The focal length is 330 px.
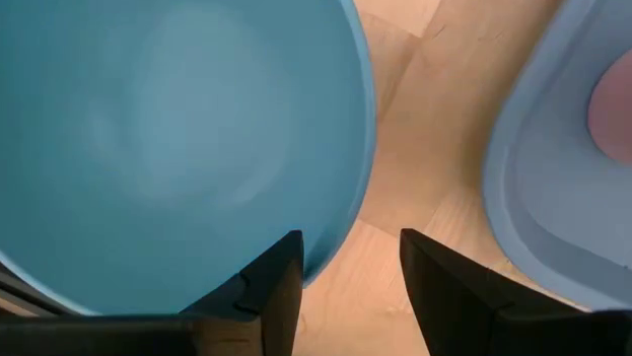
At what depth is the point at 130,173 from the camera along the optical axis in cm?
15.0

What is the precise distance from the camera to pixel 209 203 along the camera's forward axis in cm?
15.5

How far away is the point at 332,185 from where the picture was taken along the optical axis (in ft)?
0.40

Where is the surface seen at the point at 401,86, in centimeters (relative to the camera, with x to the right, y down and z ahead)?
(3.8, -4.1, 14.8)

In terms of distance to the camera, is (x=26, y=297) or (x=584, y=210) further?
(x=26, y=297)

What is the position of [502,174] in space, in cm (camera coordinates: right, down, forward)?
(7.4, -0.1, 12.9)

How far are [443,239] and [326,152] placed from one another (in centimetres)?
8.1

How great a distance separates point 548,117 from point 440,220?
0.07m

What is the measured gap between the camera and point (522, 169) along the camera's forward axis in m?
0.15

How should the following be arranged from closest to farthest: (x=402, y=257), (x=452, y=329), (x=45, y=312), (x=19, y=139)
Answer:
(x=452, y=329), (x=402, y=257), (x=19, y=139), (x=45, y=312)

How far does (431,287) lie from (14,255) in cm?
13.8

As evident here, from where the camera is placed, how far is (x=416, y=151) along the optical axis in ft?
0.51

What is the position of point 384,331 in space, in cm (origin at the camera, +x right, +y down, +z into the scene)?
(3.9, 8.7, 18.3)

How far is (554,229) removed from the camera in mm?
153

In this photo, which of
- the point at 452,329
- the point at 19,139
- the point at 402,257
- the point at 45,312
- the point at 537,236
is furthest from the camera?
the point at 45,312

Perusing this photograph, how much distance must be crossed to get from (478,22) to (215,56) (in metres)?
0.11

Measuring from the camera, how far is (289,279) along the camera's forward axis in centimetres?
8.0

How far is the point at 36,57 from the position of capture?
0.12 metres

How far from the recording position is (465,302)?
2.62 inches

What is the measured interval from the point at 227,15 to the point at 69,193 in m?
0.10

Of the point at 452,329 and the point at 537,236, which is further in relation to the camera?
the point at 537,236

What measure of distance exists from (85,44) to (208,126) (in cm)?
5.6

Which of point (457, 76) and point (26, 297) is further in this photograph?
point (26, 297)
